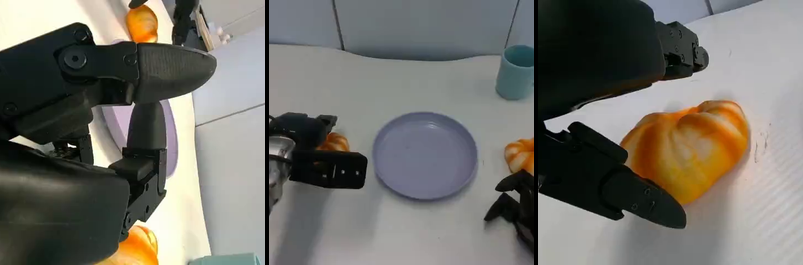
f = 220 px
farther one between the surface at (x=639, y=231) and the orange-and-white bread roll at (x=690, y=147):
surface at (x=639, y=231)
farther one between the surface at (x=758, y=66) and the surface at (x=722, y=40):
surface at (x=722, y=40)
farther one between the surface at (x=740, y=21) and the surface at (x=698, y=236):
surface at (x=740, y=21)
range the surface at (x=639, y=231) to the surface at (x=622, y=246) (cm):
1.7
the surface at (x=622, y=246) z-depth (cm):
16.7
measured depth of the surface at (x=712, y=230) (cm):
14.6
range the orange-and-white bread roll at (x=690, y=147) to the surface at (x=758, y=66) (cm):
16.5
